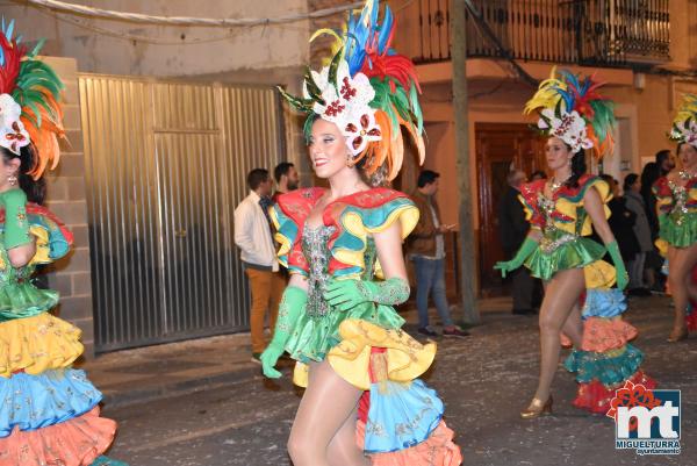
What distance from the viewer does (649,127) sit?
24.0 meters

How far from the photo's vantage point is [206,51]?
1697 centimetres

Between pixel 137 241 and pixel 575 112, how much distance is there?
6.81m

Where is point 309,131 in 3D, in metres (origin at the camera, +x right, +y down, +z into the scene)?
(-0.19, -0.48, 5.26)

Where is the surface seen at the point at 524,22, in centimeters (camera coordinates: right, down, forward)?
(330, -394, 2067)

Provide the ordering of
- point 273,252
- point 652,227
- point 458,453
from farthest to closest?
point 652,227 > point 273,252 > point 458,453

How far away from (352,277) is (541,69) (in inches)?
613

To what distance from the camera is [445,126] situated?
18531mm

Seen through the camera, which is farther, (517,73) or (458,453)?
(517,73)

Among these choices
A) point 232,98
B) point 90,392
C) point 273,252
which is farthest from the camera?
point 232,98

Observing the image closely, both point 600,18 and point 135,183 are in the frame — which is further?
point 600,18

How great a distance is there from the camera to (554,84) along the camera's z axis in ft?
28.6

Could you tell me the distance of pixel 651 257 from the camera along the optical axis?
19.0 metres

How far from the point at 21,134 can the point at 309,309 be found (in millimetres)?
2014

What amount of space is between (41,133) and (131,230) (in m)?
7.47

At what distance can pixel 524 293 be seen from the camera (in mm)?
16000

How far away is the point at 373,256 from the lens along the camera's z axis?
5023mm

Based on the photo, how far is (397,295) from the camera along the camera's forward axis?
481cm

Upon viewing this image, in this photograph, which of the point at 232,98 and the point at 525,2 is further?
the point at 525,2

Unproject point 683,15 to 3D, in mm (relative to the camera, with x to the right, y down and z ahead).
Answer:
(7675, -4975, 25281)

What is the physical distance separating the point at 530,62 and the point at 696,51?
7.75 meters

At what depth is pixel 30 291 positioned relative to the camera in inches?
237

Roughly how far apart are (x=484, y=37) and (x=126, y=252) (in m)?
8.73
